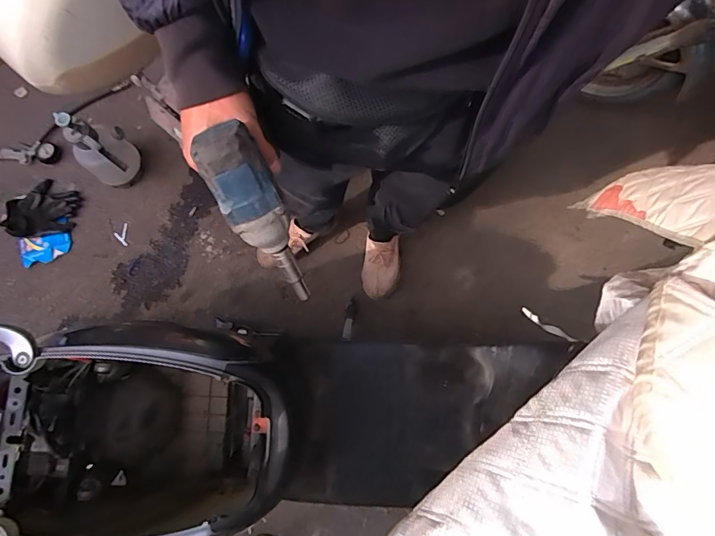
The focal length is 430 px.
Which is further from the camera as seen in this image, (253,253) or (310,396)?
(253,253)

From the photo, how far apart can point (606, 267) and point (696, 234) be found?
0.876 m

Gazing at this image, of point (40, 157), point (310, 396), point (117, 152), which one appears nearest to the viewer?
point (310, 396)

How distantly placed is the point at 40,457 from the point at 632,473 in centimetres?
82.9

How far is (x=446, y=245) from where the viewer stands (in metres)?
1.423

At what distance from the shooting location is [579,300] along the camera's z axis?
1366mm

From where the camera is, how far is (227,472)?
3.192 ft

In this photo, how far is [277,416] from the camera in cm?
73.3

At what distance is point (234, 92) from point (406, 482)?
2.810 feet

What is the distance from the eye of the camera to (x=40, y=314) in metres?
1.307

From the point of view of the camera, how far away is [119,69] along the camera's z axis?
0.654m

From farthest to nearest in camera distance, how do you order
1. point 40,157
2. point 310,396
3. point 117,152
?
point 40,157, point 117,152, point 310,396

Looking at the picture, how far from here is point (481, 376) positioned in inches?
39.72

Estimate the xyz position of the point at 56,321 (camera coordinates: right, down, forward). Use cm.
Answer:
(-93.3, 16.6, 130.0)

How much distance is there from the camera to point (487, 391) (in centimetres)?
99.4

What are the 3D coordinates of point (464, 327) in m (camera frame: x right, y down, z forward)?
(0.315, 0.176, 1.305)

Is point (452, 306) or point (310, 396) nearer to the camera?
point (310, 396)

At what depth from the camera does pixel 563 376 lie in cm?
37.1

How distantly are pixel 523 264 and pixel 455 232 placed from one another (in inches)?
9.08

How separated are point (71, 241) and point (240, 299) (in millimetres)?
589

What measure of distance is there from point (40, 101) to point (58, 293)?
0.669 m

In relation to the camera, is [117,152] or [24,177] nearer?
[117,152]

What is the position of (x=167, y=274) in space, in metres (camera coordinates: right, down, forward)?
(-0.606, 0.022, 1.357)
